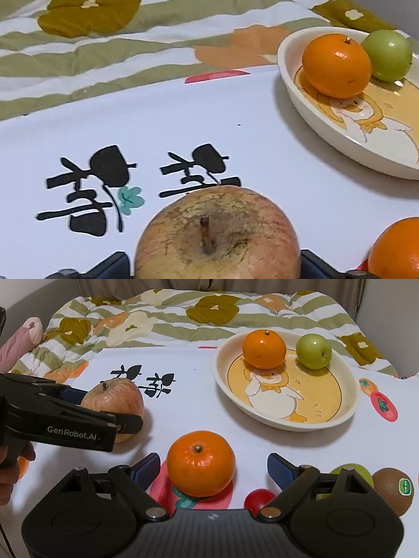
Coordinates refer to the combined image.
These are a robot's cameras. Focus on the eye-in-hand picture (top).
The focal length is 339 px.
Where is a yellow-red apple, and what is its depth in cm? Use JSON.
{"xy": [217, 269], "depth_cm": 11.6}
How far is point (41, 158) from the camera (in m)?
0.22
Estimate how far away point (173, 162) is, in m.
0.23
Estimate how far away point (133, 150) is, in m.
0.23
